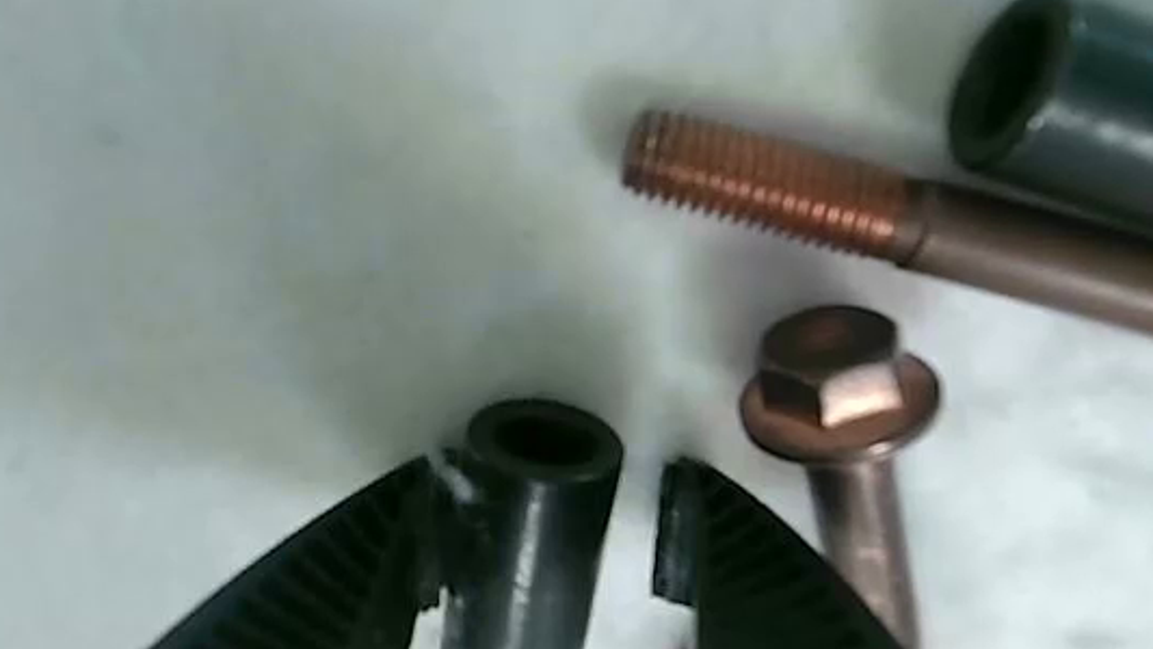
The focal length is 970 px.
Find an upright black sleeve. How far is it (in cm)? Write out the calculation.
Pixel: (533, 565)
Opposite edges: (444, 542), (597, 572)
Size in pixels = √((597 − 444)² + (572 − 542)²) = 156 px
Actual size ≈ 1.8 cm
Depth = focal length × actual size ÷ size in pixels = 970 × 1.8 ÷ 156 = 11.2 cm
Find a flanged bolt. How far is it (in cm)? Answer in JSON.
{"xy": [846, 405], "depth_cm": 10.0}
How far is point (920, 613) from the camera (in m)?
0.128
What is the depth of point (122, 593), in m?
0.134
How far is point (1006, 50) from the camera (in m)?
0.095
